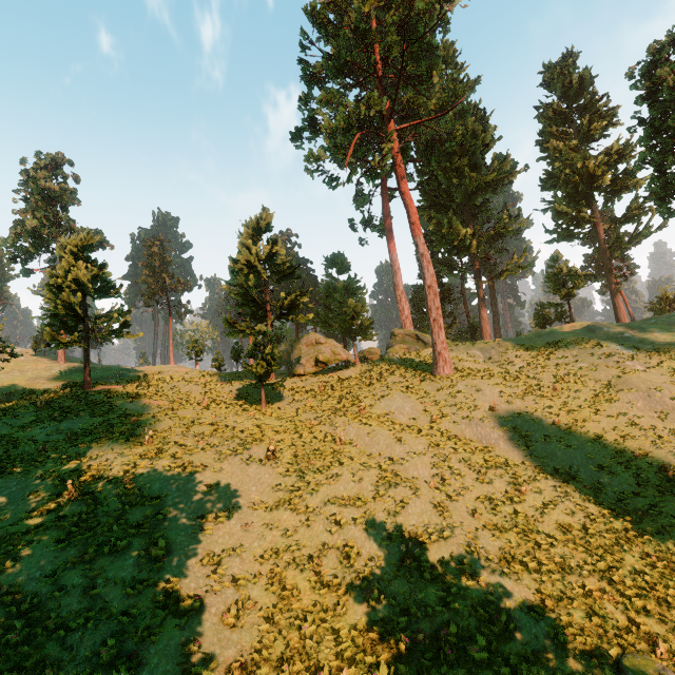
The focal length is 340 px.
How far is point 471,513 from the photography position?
1474cm

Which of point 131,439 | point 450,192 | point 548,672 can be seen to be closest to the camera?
point 548,672

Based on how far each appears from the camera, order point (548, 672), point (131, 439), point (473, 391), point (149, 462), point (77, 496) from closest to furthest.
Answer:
point (548, 672), point (77, 496), point (149, 462), point (131, 439), point (473, 391)

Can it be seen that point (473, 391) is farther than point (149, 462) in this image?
Yes

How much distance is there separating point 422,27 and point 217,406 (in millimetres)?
38796

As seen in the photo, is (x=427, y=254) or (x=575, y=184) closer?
(x=427, y=254)

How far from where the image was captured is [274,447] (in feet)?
57.5

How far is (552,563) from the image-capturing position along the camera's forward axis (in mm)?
12375

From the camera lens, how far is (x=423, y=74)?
107 ft

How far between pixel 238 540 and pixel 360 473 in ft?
19.7

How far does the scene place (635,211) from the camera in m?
41.0

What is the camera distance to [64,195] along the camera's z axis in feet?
172

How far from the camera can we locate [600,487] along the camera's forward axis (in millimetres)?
16641

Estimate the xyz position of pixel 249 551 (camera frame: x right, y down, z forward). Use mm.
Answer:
(-3309, 8024, 12680)

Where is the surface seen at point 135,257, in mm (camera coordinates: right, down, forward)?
(-47651, -18787, 79625)

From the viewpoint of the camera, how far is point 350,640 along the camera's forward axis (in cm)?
980

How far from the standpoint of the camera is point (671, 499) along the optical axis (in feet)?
49.8

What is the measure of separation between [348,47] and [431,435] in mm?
32294

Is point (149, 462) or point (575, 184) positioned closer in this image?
point (149, 462)

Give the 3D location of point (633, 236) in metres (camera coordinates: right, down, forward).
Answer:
(36.76, -12.52, 41.94)

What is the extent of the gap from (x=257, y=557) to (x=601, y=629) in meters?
11.2

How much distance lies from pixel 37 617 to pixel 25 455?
10280 millimetres

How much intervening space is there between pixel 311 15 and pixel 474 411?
1255 inches
